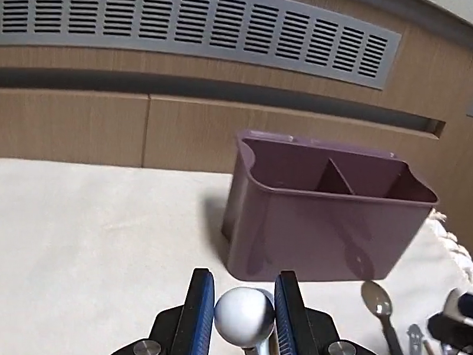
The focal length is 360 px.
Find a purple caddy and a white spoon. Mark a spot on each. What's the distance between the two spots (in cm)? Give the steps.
Purple caddy: at (323, 222), depth ≈ 28.7 cm
White spoon: at (243, 315), depth ≈ 11.9 cm
Gap across the image ≈ 6.7 cm
Depth gap = 28.7 − 11.9 = 16.8 cm
Total distance = √(gap across the image² + depth gap²) = √(6.7² + 16.8²) = 18.1 cm
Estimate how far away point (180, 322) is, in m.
0.087
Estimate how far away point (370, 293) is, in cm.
33.3
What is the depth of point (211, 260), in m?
0.330
